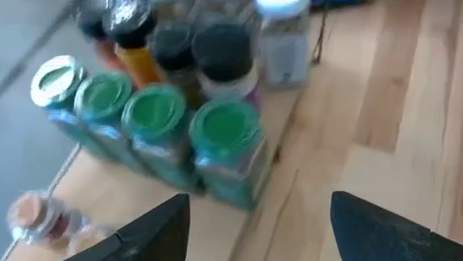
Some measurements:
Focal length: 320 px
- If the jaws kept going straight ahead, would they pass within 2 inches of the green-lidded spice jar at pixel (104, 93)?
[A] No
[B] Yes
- [A] No
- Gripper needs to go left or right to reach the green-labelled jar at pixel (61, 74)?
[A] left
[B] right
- [A] left
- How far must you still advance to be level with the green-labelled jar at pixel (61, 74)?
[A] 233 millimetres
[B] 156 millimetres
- [B] 156 millimetres
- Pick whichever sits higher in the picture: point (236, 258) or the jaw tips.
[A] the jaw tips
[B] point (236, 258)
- [A] the jaw tips
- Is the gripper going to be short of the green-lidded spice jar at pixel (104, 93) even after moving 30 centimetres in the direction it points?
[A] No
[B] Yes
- [A] No
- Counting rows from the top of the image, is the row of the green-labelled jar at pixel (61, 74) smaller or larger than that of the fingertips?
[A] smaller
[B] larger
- [A] smaller
